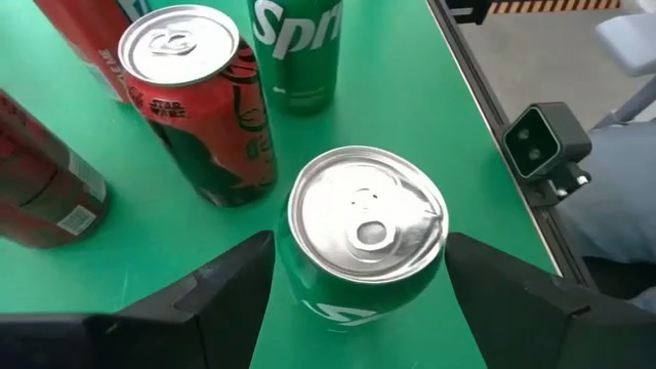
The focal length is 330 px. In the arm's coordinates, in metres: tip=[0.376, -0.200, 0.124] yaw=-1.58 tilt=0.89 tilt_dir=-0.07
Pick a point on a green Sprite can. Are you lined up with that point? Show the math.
Green Sprite can: pixel (366, 231)
Going straight down, the gripper lands at: (361, 245)
Error right in the image ≈ 0.002 m
Error up in the image ≈ 0.005 m
Image right, in the arm's axes = (cos(yaw), sin(yaw)) = (cos(-1.58), sin(-1.58)) = (-0.009, -1.000)
Image up, in the arm's axes = (-sin(yaw), cos(yaw)) = (1.000, -0.009)
Move = error right × image right + error up × image up = 0.002 × (-0.009, -1.000) + 0.005 × (1.000, -0.009) = (0.005, -0.002) m
Goal = tip + move = (0.376, -0.200) + (0.005, -0.002) = (0.381, -0.202) m
Length of the move = √(0.005² + (-0.002)²) = 0.005 m
Lined up (within 0.02 m)? 0.005 < 0.02, so yes
